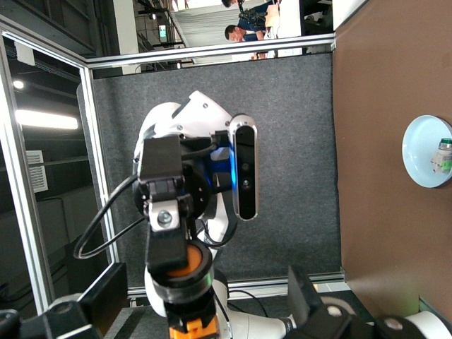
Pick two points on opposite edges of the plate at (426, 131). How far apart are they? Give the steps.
Real size ≈ 18.6 cm
Edge pixels: (426, 115), (426, 187)
Apparent size = 187 - 115 = 72 px
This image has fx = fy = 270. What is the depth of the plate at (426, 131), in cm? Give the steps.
Depth = focal length * real size / apparent size = 270 * 18.6 / 72 = 69.8 cm
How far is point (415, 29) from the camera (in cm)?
72.1
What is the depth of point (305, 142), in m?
1.405
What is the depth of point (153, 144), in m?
0.150
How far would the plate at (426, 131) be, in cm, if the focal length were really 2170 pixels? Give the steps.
Depth = focal length * real size / apparent size = 2170 * 18.6 / 72 = 560.6 cm
